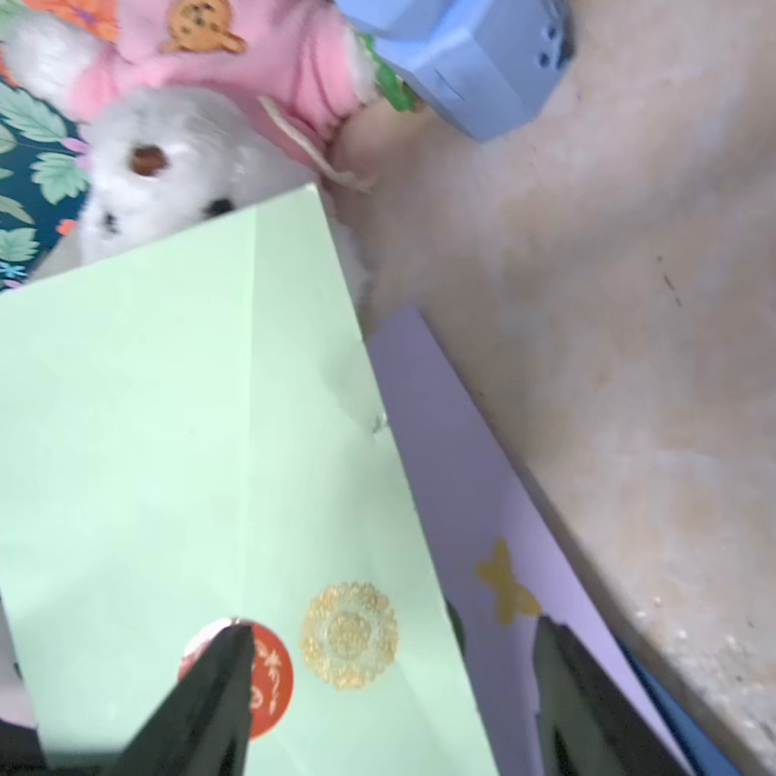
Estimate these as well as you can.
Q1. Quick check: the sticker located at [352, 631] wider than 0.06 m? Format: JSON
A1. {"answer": false}

